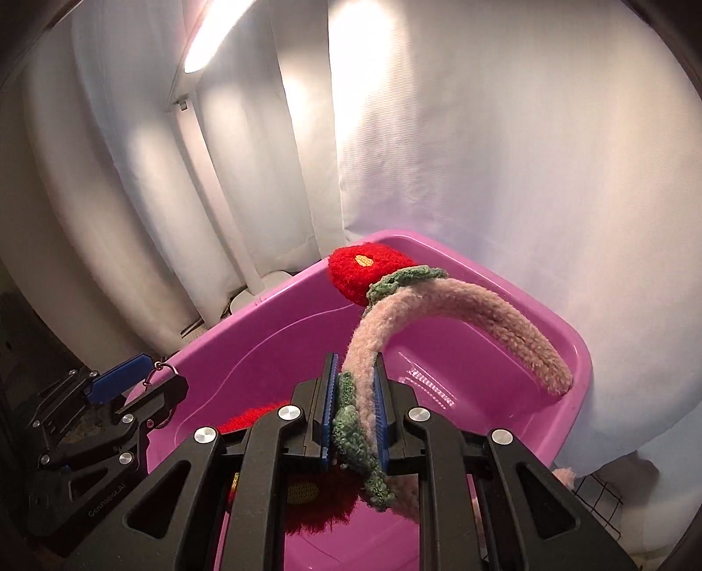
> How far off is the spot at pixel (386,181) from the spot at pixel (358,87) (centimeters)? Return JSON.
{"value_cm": 9.2}
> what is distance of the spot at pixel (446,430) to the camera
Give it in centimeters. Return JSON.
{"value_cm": 7.0}
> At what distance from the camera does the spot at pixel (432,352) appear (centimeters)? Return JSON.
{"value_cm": 33.0}
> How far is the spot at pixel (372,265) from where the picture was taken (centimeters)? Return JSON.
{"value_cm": 15.9}
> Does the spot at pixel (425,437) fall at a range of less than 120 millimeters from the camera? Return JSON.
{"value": true}
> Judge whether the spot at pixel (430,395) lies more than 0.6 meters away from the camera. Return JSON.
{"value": false}
